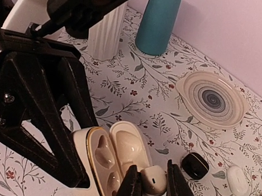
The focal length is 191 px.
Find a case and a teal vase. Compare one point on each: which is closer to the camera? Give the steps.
Case: at (101, 162), depth ≈ 9.5 cm
Teal vase: at (159, 17), depth ≈ 47.2 cm
Depths: 9.5 < 47.2
Closer: case
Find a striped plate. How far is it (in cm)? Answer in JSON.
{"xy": [212, 99], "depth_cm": 48.0}
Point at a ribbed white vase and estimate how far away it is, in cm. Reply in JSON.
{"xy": [106, 34], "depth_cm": 43.0}
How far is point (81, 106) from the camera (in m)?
0.118
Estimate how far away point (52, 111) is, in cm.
9.2
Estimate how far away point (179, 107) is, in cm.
44.3
